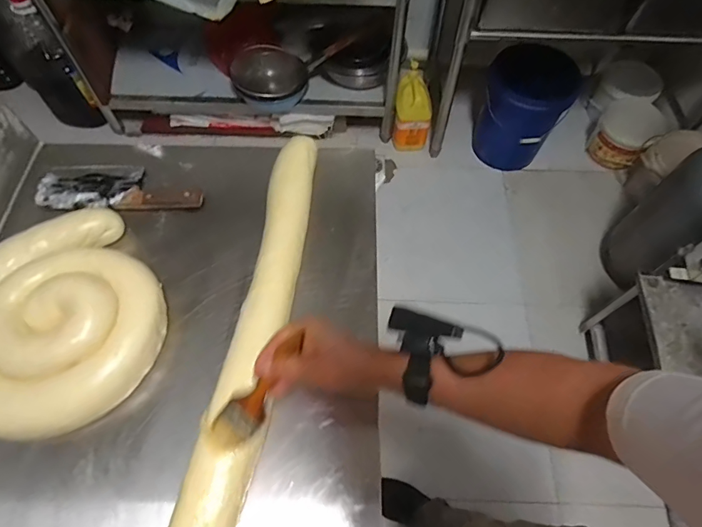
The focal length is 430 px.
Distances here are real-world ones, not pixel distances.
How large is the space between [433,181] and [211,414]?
146.9cm

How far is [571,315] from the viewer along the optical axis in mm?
1564

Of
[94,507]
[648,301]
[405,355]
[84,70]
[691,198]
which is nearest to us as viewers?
[405,355]

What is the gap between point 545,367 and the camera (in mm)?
371

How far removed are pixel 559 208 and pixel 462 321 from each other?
550mm

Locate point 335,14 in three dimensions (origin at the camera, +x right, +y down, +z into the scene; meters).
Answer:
(-0.056, -0.910, 1.583)

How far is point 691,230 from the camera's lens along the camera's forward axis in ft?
4.132

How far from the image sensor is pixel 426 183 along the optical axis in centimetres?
179.1

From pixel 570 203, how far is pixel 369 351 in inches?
56.02

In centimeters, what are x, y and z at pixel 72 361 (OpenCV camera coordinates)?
(-34.8, 12.2, 54.1)

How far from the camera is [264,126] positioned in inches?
72.01

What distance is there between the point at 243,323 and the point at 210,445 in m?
0.149

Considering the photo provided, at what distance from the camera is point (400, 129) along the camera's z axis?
1744 millimetres

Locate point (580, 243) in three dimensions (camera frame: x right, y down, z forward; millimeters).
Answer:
(825, -71, 1551)

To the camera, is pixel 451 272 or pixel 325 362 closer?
pixel 325 362

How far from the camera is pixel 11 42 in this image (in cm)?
180.7

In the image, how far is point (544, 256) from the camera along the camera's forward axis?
159.8cm

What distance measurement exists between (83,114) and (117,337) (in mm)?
1595

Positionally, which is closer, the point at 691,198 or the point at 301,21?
the point at 691,198

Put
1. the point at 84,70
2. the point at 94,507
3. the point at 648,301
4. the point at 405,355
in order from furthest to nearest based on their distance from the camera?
the point at 84,70 > the point at 648,301 > the point at 94,507 > the point at 405,355

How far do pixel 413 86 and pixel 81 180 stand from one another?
1.253 metres

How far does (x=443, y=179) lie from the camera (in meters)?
1.780

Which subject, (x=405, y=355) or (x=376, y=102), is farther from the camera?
(x=376, y=102)
